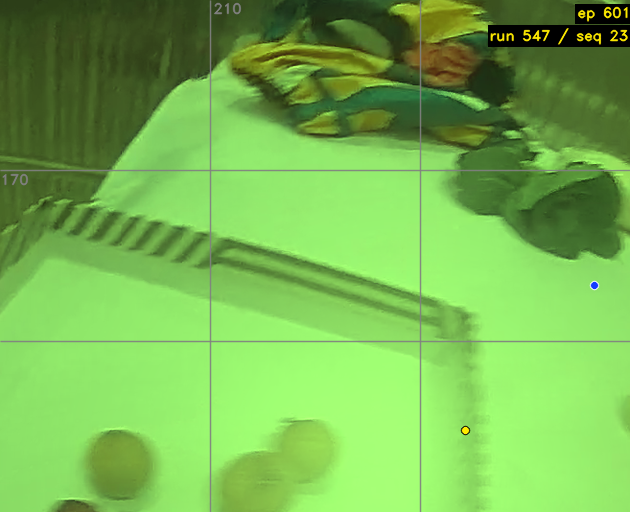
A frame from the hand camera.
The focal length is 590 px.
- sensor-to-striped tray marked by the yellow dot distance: 23.0 centimetres
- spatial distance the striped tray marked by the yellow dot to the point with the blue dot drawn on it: 26.0 centimetres
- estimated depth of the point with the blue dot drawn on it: 43.0 centimetres
